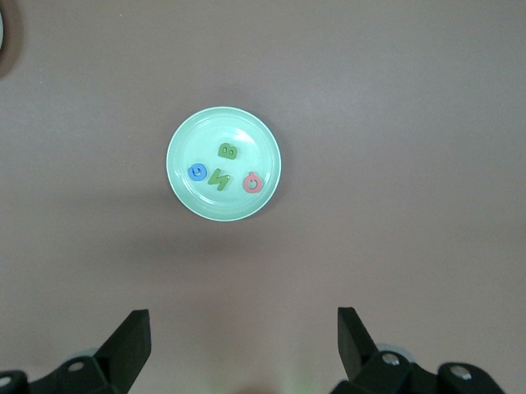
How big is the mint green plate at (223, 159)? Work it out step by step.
Physical size: about 19.8 cm
Edge pixels: (223, 107), (223, 221)
Size in the image = 221 - 107 = 114 px
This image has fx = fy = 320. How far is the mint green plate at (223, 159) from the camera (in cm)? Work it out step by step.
Depth = focal length * physical size / size in the image = 320 * 19.8 / 114 = 55.6 cm
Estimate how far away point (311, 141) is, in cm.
56.6
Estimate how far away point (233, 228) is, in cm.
59.5
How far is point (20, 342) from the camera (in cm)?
64.0
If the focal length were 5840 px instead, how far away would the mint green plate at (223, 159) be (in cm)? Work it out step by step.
Depth = focal length * physical size / size in the image = 5840 * 19.8 / 114 = 1014.3 cm
